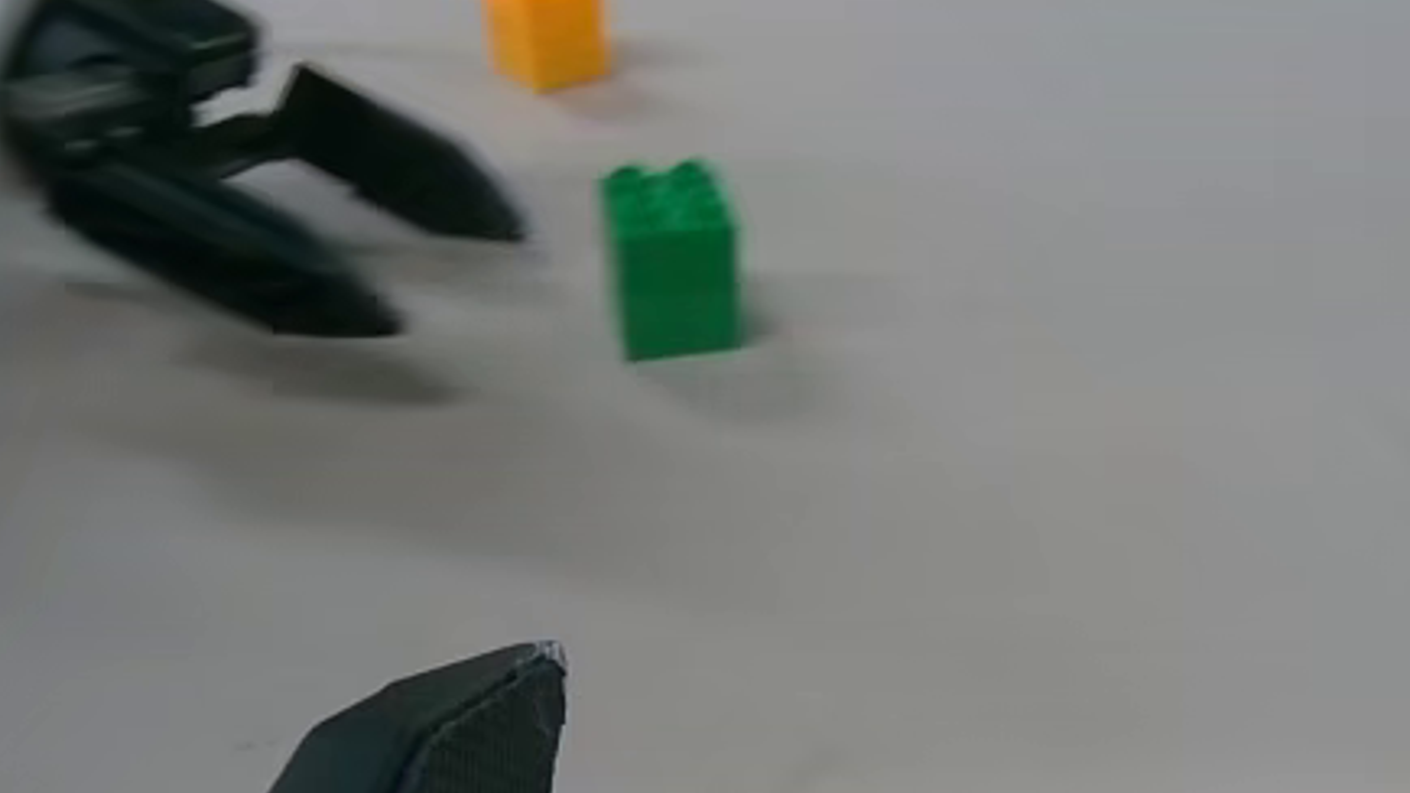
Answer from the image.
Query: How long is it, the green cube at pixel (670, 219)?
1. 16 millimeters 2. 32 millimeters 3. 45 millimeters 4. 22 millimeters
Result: 3. 45 millimeters
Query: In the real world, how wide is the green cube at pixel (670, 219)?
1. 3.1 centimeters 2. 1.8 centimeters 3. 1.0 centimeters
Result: 1. 3.1 centimeters
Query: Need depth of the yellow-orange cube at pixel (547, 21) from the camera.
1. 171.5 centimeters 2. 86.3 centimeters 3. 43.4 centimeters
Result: 3. 43.4 centimeters
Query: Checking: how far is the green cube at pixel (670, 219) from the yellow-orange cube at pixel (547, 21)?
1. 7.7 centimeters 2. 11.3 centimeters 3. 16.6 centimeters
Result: 3. 16.6 centimeters
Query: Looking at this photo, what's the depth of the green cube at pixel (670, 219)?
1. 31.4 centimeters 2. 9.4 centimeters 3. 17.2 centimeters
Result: 1. 31.4 centimeters
